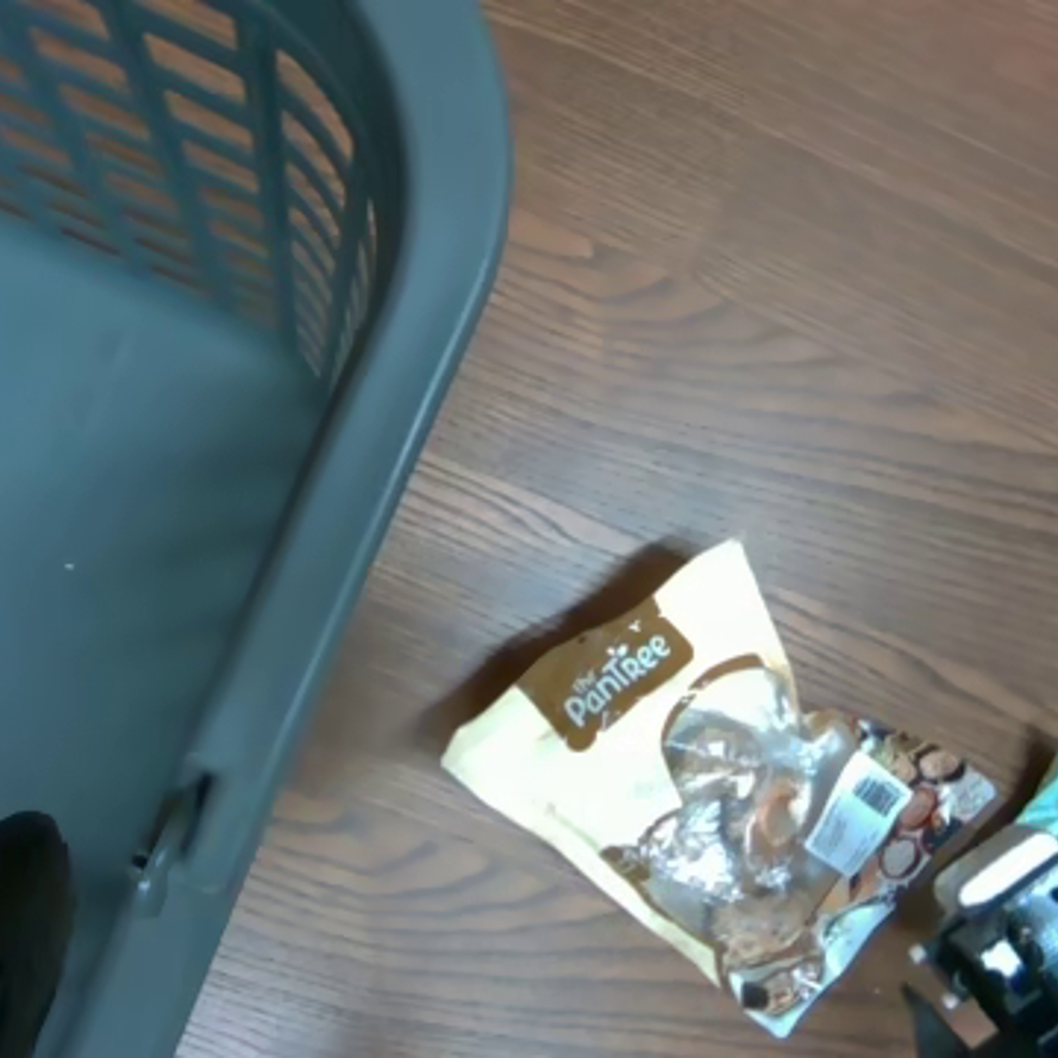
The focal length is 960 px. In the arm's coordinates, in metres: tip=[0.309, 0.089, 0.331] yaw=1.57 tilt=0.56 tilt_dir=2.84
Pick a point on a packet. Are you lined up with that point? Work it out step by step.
Packet: pixel (747, 812)
Where the gripper would land: (418, 663)
Offset right in the image ≈ 0.144 m
Offset up in the image ≈ -0.064 m
Image right, in the arm's axes = (cos(yaw), sin(yaw)) = (cos(1.57), sin(1.57)) = (0.001, 1.000)
Image up, in the arm's axes = (-sin(yaw), cos(yaw)) = (-1.000, 0.001)
Move = offset right × image right + offset up × image up = 0.144 × (0.001, 1.000) + (-0.064) × (-1.000, 0.001) = (0.064, 0.144) m
Target = tip + move = (0.309, 0.089) + (0.064, 0.144) = (0.373, 0.233) m
Distance to move = √(0.064² + 0.144²) = 0.158 m
Lined up (within 0.02 m)? 0.158 ≥ 0.02, so no
